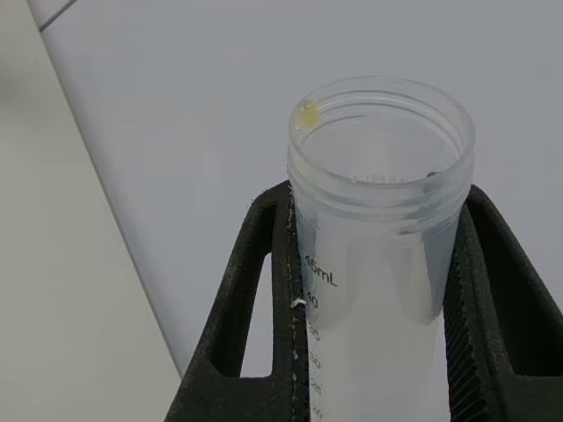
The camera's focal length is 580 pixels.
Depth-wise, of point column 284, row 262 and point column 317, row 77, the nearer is point column 284, row 262.
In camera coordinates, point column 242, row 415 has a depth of 106 mm.
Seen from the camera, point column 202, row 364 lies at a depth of 118 mm.
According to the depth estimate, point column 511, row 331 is 132 mm from the camera.
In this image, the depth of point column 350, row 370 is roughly 170 mm.
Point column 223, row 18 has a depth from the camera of 407 mm.
